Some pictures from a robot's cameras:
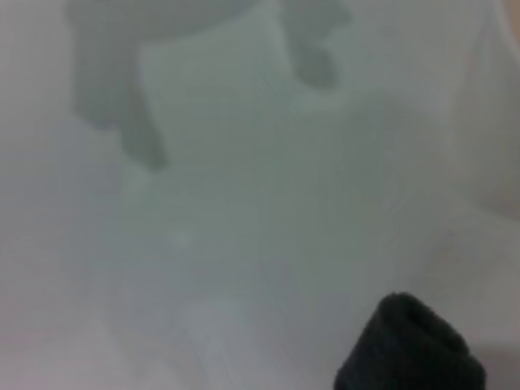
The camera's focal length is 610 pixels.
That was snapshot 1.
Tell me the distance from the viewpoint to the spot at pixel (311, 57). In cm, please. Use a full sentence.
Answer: The distance between the lens and the spot at pixel (311, 57) is 24 centimeters.
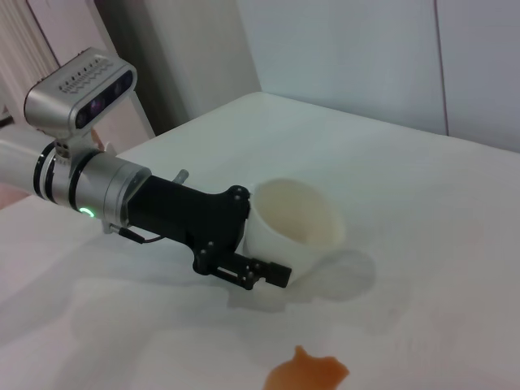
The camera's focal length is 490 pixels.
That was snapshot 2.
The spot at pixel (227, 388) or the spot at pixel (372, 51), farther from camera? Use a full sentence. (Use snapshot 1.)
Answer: Between the spot at pixel (227, 388) and the spot at pixel (372, 51), the greater distance from the camera belongs to the spot at pixel (372, 51).
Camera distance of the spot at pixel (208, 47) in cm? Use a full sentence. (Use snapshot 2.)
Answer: The camera's distance to the spot at pixel (208, 47) comes out to 129 centimeters.
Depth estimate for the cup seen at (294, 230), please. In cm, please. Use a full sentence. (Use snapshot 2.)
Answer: The image puts the cup seen at (294, 230) at a depth of 43 centimeters.
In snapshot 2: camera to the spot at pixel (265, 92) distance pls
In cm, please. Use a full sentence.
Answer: From where the picture was taken, the spot at pixel (265, 92) is about 92 centimeters away.
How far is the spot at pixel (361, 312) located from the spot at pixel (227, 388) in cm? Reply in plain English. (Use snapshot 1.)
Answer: Straight-line distance, the spot at pixel (361, 312) to the spot at pixel (227, 388): 5 centimeters.
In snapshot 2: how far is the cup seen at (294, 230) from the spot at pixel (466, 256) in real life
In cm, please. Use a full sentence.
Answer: The distance from the spot at pixel (466, 256) to the cup seen at (294, 230) is 15 centimeters.
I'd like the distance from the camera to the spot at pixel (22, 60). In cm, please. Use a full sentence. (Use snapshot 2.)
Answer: From where the picture was taken, the spot at pixel (22, 60) is about 282 centimeters away.
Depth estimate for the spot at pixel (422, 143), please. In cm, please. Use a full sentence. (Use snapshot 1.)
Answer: Looking through the camera, the spot at pixel (422, 143) is about 23 centimeters away.
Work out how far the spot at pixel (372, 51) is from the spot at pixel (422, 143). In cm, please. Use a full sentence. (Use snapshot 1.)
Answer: The segment joining the spot at pixel (372, 51) and the spot at pixel (422, 143) has a length of 4 centimeters.
